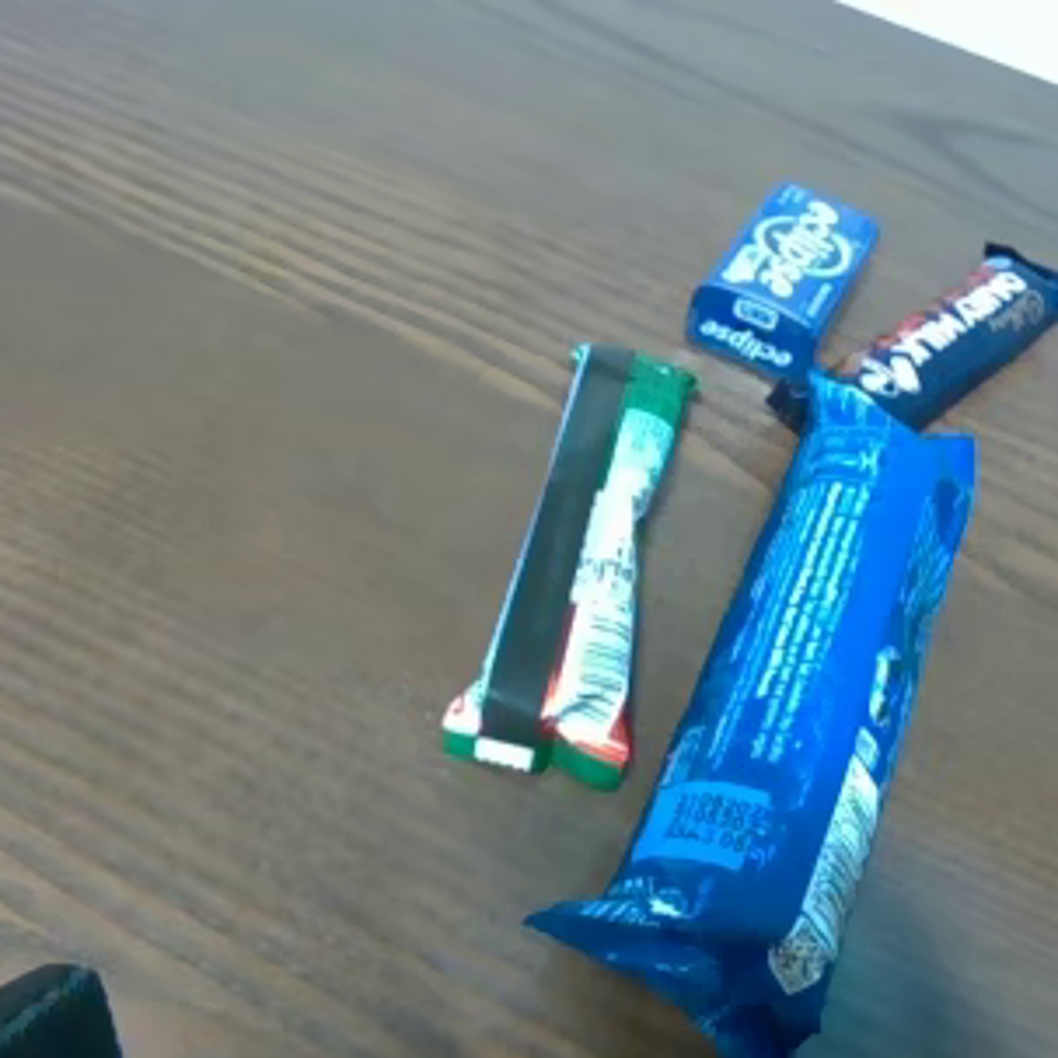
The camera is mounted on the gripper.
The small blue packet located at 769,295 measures 1.5 inches across.
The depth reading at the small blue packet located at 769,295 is 13.2 inches.
